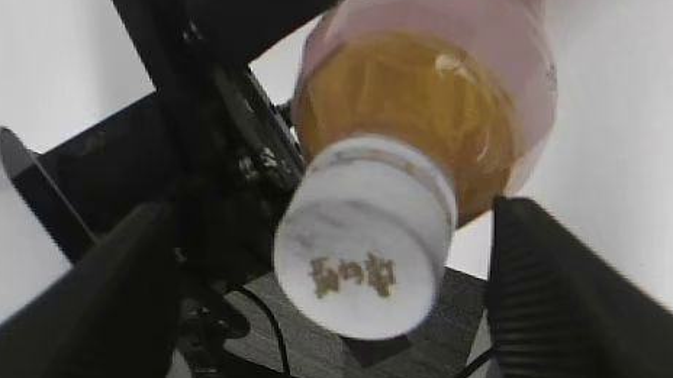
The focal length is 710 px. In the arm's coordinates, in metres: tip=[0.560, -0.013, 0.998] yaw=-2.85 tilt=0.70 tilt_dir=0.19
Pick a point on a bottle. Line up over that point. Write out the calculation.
Bottle: pixel (427, 99)
Going straight down, the gripper lands at: (334, 254)
Error right in the image ≈ -0.002 m
Error up in the image ≈ 0.019 m
Image right, in the arm's axes = (cos(yaw), sin(yaw)) = (cos(-2.85), sin(-2.85)) = (-0.958, -0.287)
Image up, in the arm's axes = (-sin(yaw), cos(yaw)) = (0.287, -0.958)
Move = error right * image right + error up * image up = -0.002 * (-0.958, -0.287) + 0.019 * (0.287, -0.958) = (0.007, -0.018) m
Goal = tip + move = (0.560, -0.013) + (0.007, -0.018) = (0.567, -0.031) m
Length of the move = sqrt(0.007^2 + (-0.018)^2) = 0.019 m
Lined up already (within 0.02 m)? 0.019 < 0.02, so yes
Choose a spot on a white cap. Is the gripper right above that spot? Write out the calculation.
White cap: pixel (361, 244)
Going straight down, the gripper lands at: (334, 254)
Error right in the image ≈ 0.006 m
Error up in the image ≈ 0.003 m
Image right, in the arm's axes = (cos(yaw), sin(yaw)) = (cos(-2.85), sin(-2.85)) = (-0.958, -0.287)
Image up, in the arm's axes = (-sin(yaw), cos(yaw)) = (0.287, -0.958)
Move = error right * image right + error up * image up = 0.006 * (-0.958, -0.287) + 0.003 * (0.287, -0.958) = (-0.005, -0.005) m
Goal = tip + move = (0.560, -0.013) + (-0.005, -0.005) = (0.555, -0.018) m
Length of the move = sqrt((-0.005)^2 + (-0.005)^2) = 0.007 m
Lined up (within 0.02 m)? 0.007 < 0.02, so yes
